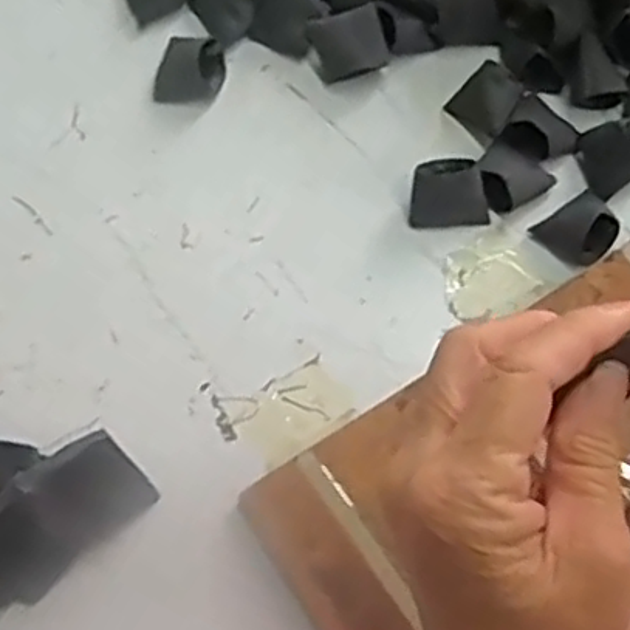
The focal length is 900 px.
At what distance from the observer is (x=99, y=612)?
0.444 metres

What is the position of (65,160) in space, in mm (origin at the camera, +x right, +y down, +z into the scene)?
(-141, -88, 552)

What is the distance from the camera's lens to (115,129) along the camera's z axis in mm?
557

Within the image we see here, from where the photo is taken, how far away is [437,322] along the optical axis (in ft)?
1.621

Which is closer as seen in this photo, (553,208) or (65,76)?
(553,208)

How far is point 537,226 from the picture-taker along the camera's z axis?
507 millimetres

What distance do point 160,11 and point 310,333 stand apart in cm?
23.3

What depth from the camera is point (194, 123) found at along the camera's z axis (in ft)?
1.811

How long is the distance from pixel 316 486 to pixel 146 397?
0.106 meters

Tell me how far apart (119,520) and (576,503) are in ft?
0.960

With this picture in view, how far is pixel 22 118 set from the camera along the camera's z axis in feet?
1.857

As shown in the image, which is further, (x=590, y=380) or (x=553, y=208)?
(x=553, y=208)

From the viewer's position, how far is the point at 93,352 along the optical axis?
0.501m

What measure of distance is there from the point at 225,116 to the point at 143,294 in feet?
0.394

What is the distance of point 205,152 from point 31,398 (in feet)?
0.557

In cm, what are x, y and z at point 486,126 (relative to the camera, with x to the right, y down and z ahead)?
(10.2, -11.1, 53.1)

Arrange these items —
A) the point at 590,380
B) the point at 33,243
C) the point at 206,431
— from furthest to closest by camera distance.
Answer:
the point at 33,243 → the point at 206,431 → the point at 590,380

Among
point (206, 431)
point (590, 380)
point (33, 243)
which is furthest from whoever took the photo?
point (33, 243)

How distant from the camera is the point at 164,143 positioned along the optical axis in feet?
1.808

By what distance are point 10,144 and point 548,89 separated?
32.0 centimetres

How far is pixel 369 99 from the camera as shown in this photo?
0.551 meters

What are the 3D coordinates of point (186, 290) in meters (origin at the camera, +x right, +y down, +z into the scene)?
(-0.068, -0.013, 0.511)
